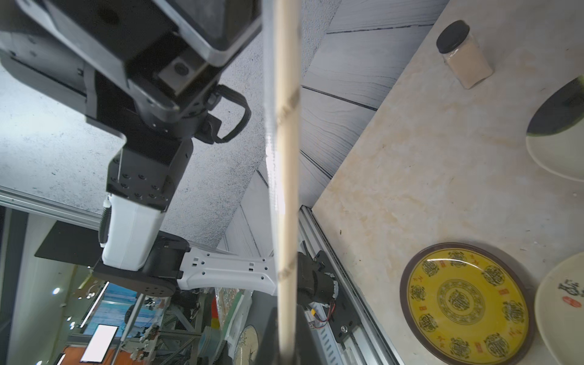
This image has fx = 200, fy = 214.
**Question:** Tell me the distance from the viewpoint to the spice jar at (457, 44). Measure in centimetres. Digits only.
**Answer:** 33.0

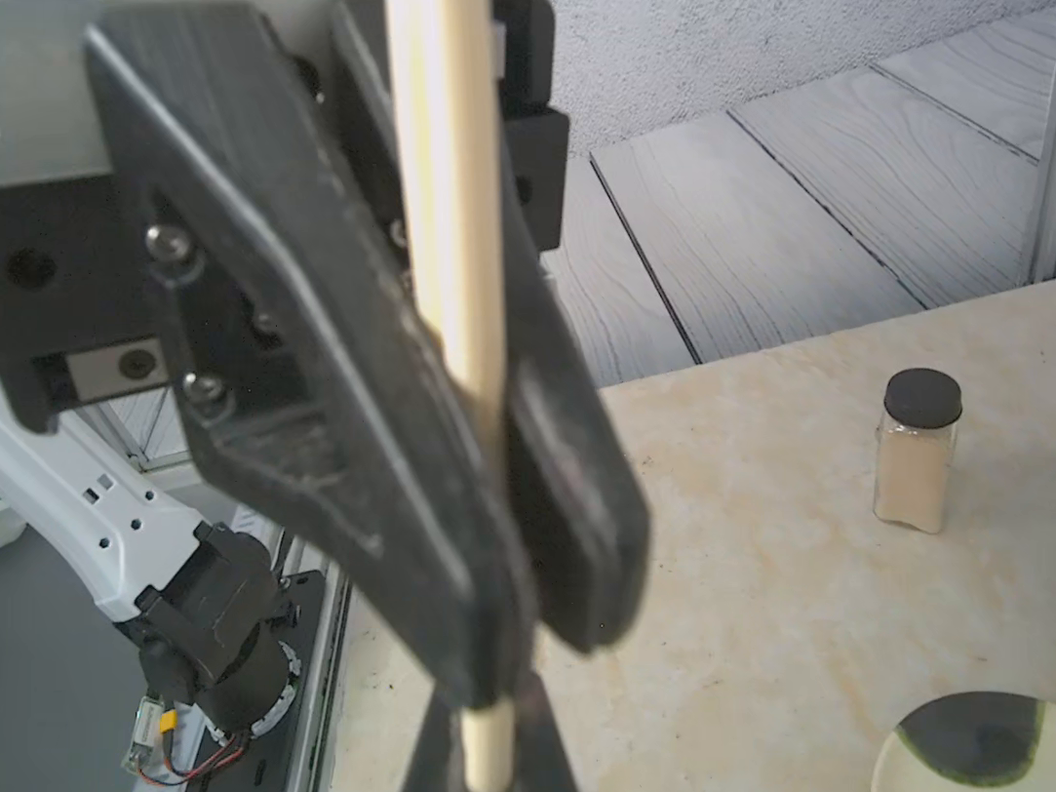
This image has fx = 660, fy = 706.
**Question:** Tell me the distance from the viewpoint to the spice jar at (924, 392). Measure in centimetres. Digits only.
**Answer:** 42.4

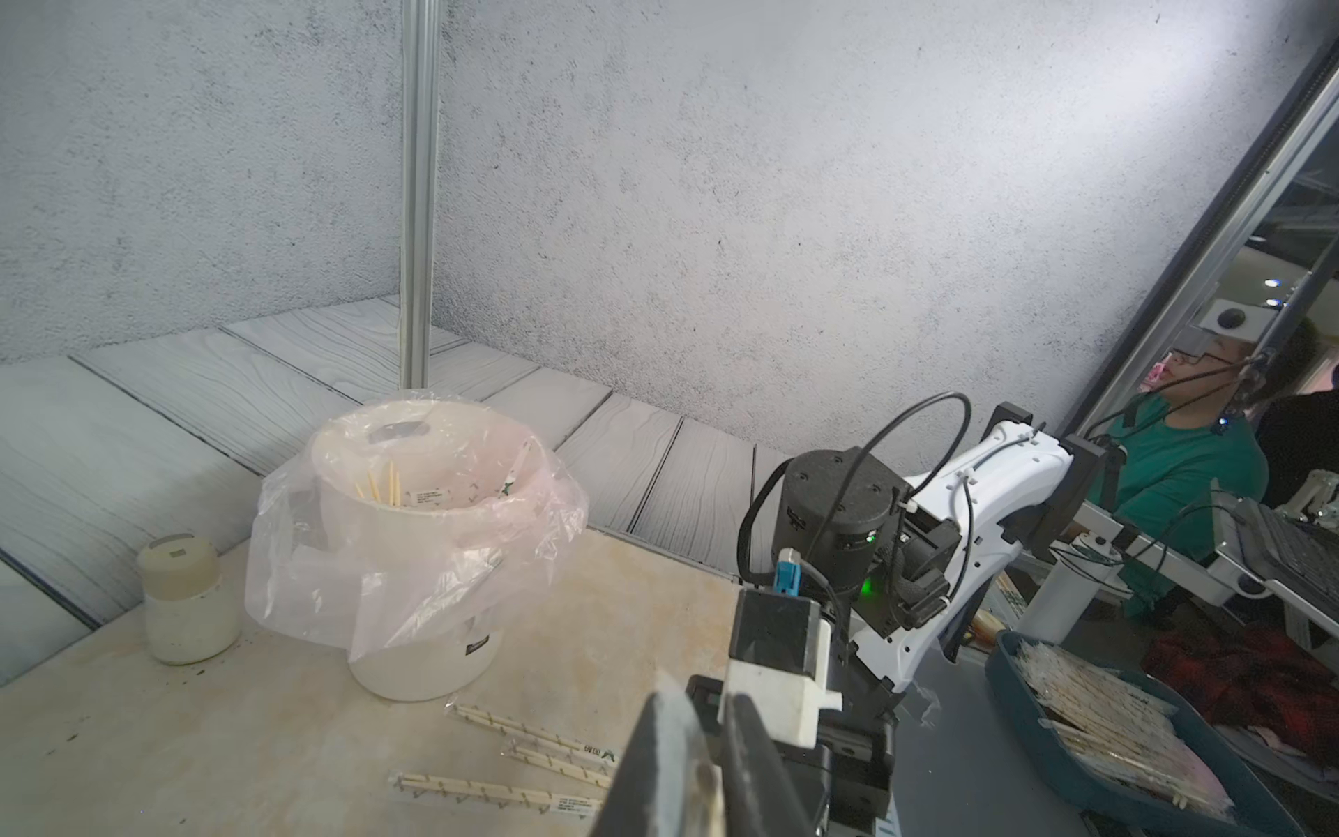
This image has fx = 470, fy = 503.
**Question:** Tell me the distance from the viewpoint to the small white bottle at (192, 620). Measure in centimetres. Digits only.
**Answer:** 43.1

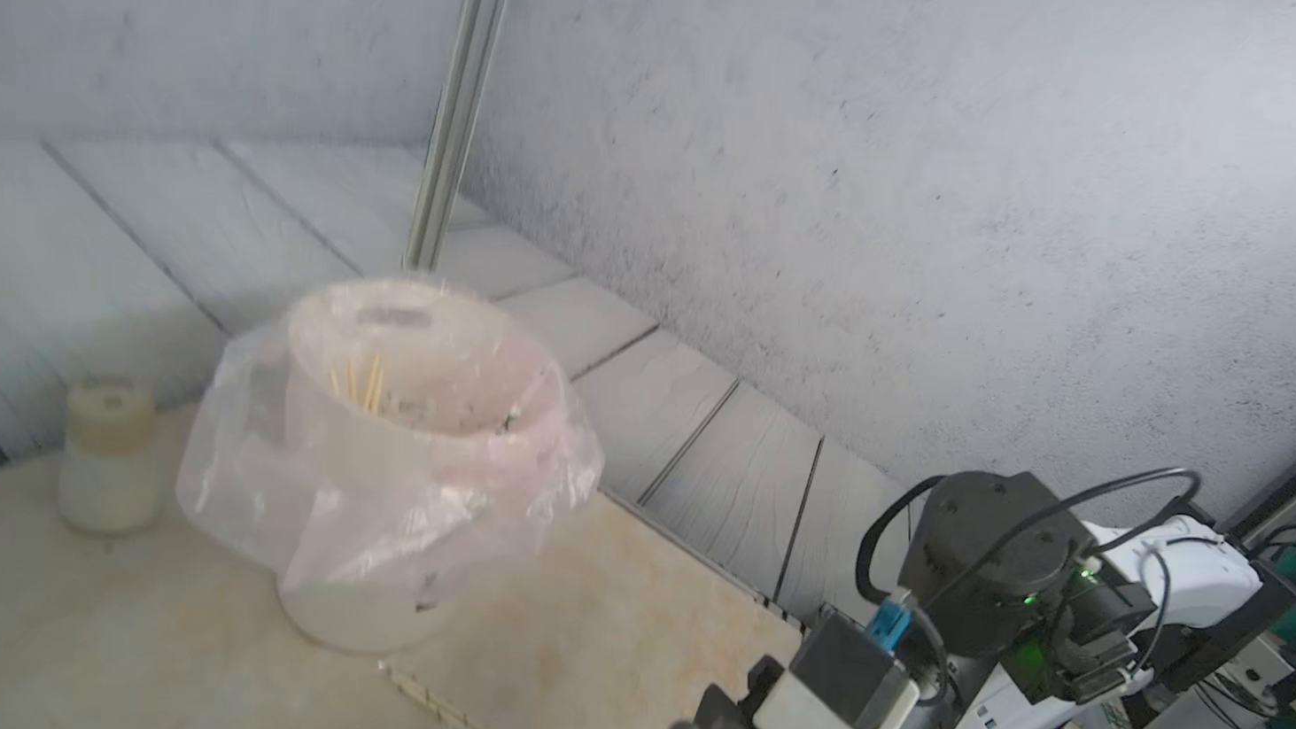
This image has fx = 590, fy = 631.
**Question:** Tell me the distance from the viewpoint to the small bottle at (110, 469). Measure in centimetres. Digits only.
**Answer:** 44.8

